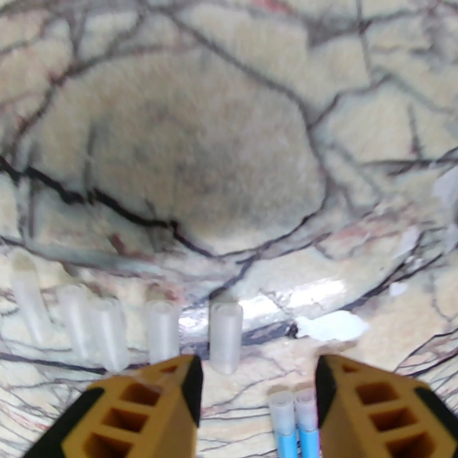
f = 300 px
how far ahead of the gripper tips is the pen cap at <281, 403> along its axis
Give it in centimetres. Roughly 2.8 centimetres.
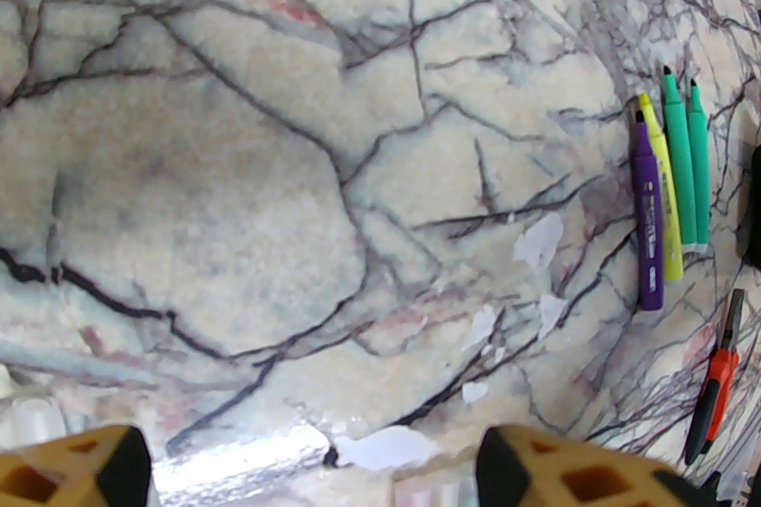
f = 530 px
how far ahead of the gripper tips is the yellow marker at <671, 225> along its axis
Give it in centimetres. Roughly 15.2 centimetres.
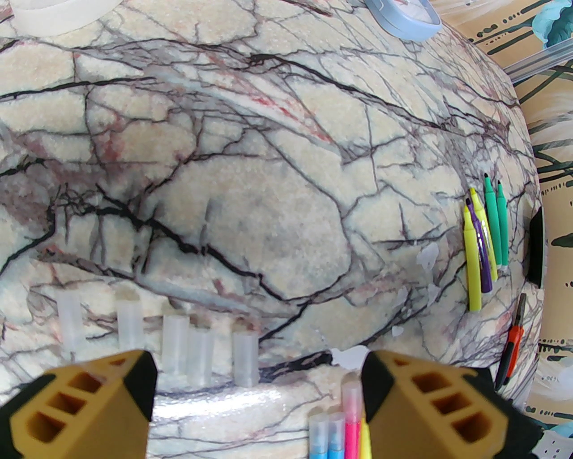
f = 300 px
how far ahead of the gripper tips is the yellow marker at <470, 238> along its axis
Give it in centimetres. Roughly 14.8 centimetres.
